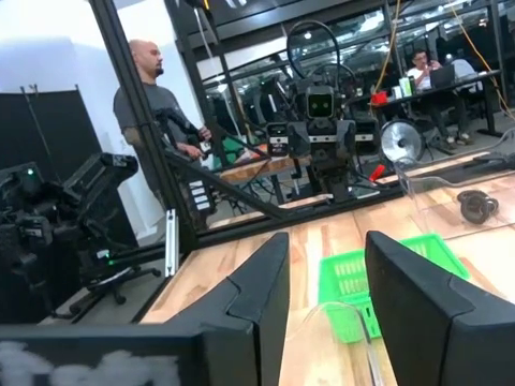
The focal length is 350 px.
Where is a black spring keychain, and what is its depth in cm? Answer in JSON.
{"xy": [479, 204], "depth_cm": 50.9}
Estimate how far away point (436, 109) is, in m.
3.99
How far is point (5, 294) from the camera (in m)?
2.52
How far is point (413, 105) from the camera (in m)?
4.04
